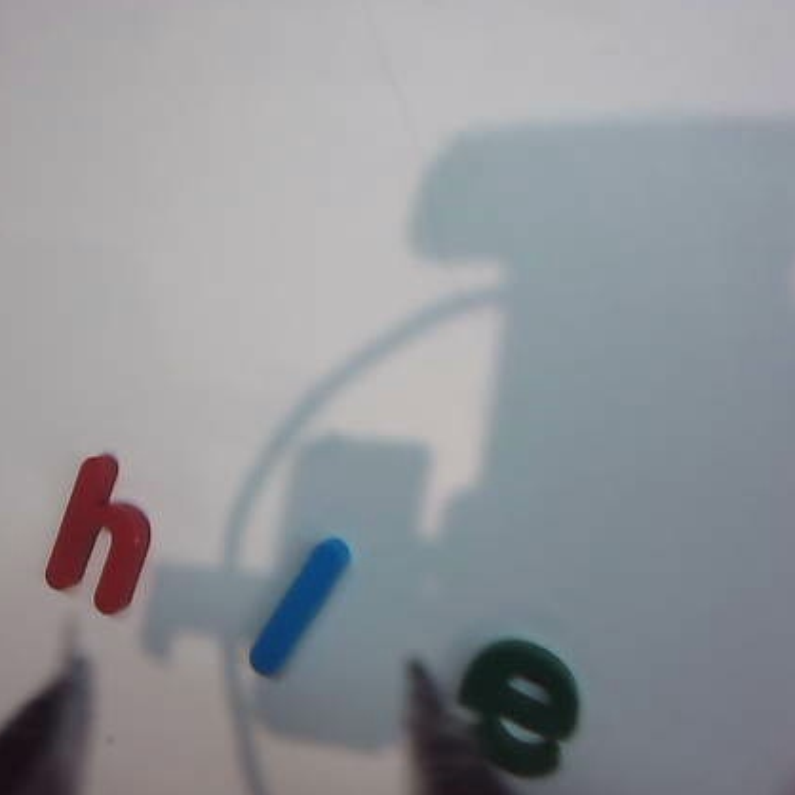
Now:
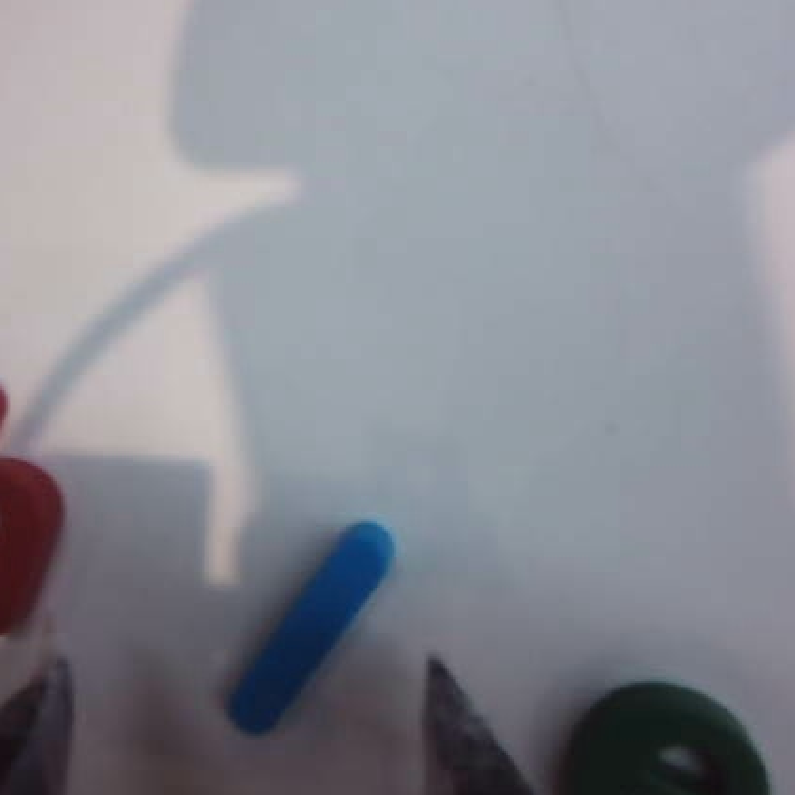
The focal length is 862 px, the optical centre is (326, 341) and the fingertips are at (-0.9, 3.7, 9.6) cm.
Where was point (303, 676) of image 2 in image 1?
[294, 640]
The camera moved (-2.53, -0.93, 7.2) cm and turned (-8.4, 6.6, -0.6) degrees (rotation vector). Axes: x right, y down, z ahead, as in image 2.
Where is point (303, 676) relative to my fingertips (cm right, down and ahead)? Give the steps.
In image 1: (294, 640)
Lens distortion: small
Without the rotation = (294, 640) rotated by (8.4, -6.6, 0.6) degrees = (194, 506)
Parallax in y = 506 - 676 = -170 px
Pixels from centre = 506 - 341 = 165 px
Depth = (focal length * move down - pixels from centre * move ahead) / parallax = (862 * (-0.93) - 165 * 7.2) / (-170) = (-801.66 - 1188) / (-170) = -1989.66 / (-170) = 11.7 cm
Right of the camera = (x - centre x) * depth / focal length = (303 - 326) * 11.7 / 862 = -0.3 cm
Down from the camera = (y - centre y) * depth / focal length = (676 - 341) * 11.7 / 862 = 4.5 cm
Offset = (right, down, depth) - fingertips = (-0.3, 4.5, 11.7) - (-0.9, 3.7, 9.6) = (0.6, 0.8, 2.1) cm
Between the fingers? maybe
